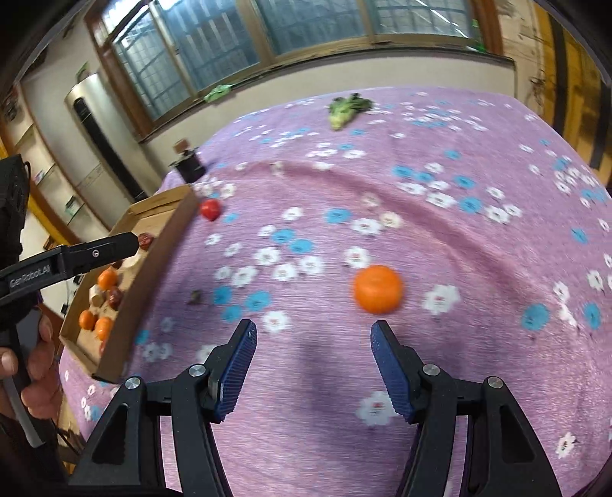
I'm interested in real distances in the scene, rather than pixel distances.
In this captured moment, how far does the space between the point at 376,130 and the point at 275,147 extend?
18.2 cm

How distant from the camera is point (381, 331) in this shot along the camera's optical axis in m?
0.103

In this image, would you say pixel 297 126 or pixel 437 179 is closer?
pixel 437 179

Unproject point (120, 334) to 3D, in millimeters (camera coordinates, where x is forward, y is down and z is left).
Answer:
(189, 79, 214)

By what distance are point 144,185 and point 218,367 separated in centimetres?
211.2

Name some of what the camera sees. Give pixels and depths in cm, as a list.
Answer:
- red tomato [210,208]: 28.0 cm
- loose orange [378,289]: 14.2 cm
- cork-like knob [181,146]: 37.7 cm
- shallow cardboard tray [161,252]: 26.0 cm
- leafy green vegetable [347,107]: 37.2 cm

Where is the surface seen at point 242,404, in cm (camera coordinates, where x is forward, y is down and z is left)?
(13.9, 9.9, 4.9)

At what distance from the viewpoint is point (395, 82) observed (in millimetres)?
894

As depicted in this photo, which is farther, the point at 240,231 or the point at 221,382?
the point at 240,231

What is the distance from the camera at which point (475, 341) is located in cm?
11.8

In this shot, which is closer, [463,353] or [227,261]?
[463,353]

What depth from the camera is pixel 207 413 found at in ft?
0.199

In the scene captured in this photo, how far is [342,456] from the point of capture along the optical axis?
0.338ft

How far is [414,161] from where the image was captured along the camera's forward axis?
24.7cm

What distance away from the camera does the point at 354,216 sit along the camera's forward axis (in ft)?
0.705

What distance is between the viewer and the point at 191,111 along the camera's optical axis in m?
1.264

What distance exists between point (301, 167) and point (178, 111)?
1875mm

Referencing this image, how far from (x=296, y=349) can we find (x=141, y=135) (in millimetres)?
2313
